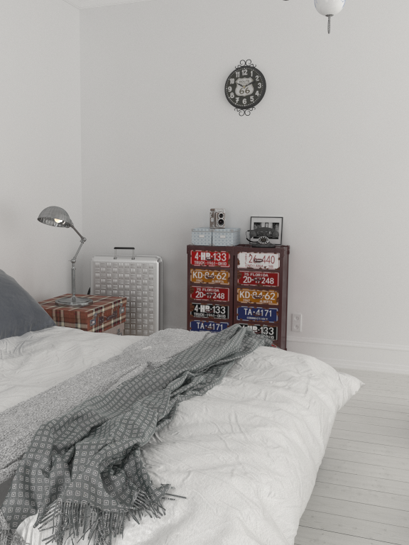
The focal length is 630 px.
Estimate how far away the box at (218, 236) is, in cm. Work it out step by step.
Edges: (191, 236), (239, 237)
True size ≈ 38.0 cm
Apparent size = √((239 - 191)² + (237 - 236)²) = 48 px
Distance = focal length × true size / apparent size = 630 × 38.0 / 48 = 498.8 cm
